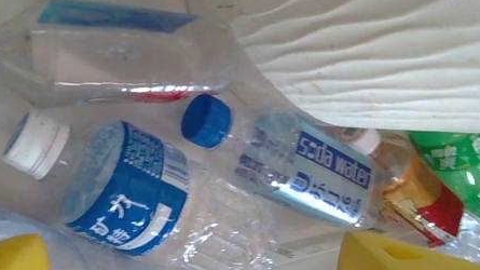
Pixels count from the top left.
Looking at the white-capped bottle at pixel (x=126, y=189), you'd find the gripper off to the right in this shot.
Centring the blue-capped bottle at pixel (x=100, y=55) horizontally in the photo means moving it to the right.
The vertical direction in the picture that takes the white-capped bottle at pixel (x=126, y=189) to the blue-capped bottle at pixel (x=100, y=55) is up.
